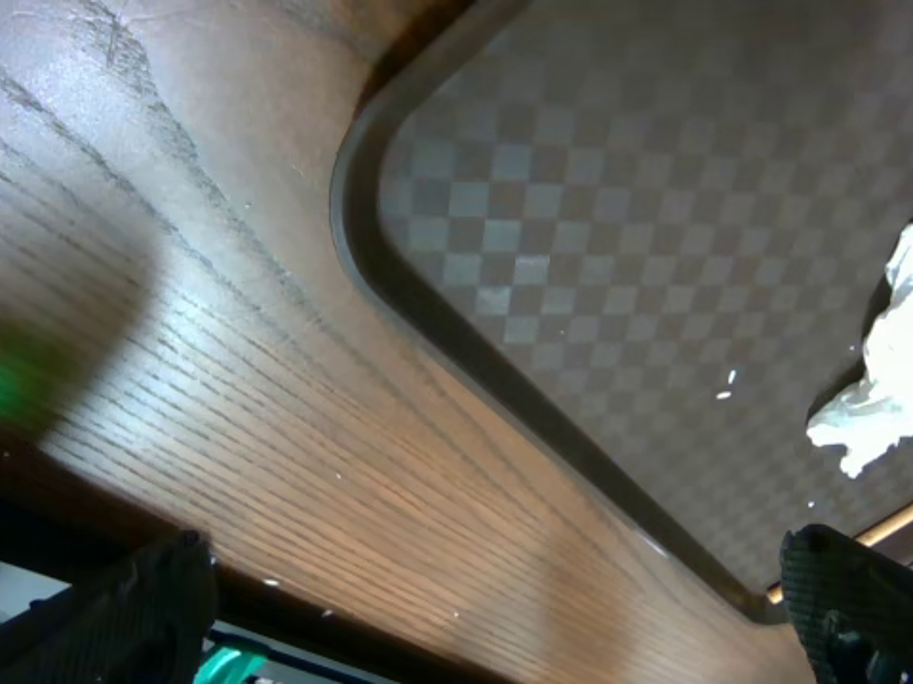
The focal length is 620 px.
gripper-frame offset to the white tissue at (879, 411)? 7.2 in to the right, then 3.3 in down, then 6.9 in forward
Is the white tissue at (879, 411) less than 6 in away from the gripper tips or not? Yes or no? no
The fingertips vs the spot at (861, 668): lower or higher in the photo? higher
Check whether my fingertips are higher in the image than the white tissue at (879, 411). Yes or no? no
